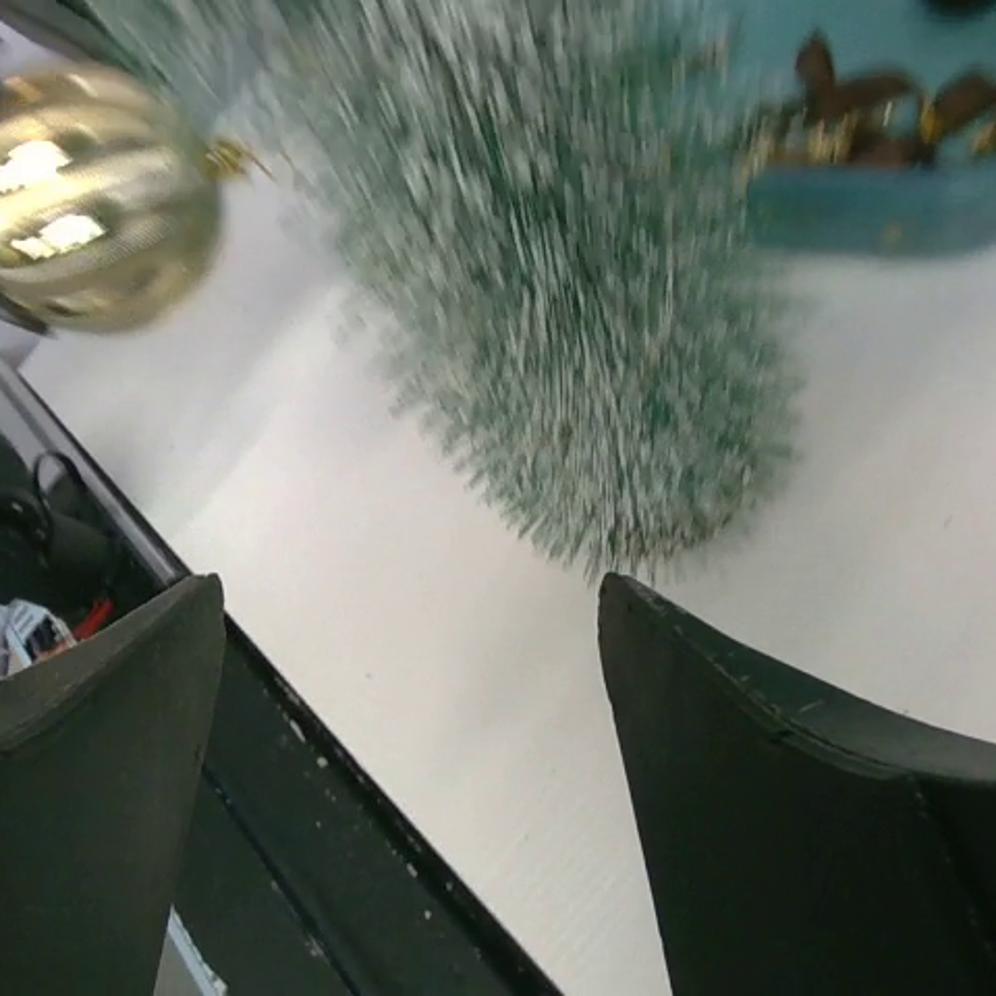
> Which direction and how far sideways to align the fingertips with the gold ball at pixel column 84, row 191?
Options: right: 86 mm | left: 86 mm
left: 86 mm
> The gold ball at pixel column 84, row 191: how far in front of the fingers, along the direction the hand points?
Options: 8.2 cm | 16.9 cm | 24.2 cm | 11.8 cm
11.8 cm
